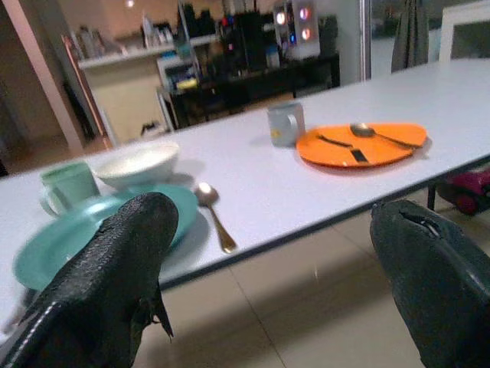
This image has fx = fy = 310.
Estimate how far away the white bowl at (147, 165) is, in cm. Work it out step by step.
True size: about 12.7 cm
Edges: (98, 177), (176, 159)
Size in pixels = sqrt((176 - 98)^2 + (177 - 159)^2) = 80 px
Depth = focal length * true size / size in pixels = 310 * 12.7 / 80 = 49.2 cm
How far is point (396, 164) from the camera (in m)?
0.481
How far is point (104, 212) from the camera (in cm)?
47.0
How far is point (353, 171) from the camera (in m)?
0.487
